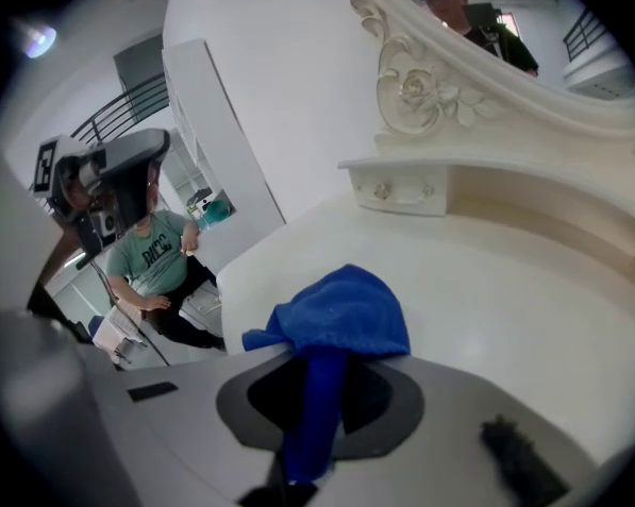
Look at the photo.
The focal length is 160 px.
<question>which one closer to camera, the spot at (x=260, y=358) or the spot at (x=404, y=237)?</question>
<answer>the spot at (x=260, y=358)</answer>
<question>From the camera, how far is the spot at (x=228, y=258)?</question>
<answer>96.1 cm</answer>
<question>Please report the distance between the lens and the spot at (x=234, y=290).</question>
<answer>23.6 cm</answer>
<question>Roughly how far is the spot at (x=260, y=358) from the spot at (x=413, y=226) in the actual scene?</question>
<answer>23.2 cm</answer>
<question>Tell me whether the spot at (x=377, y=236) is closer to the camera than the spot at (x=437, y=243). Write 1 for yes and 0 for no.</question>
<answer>0</answer>
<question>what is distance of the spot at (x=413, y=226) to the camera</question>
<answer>20.4 cm</answer>
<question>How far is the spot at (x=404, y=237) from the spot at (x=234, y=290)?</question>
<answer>26.3 cm</answer>
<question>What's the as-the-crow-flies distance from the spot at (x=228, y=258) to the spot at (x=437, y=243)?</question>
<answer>107.4 cm</answer>
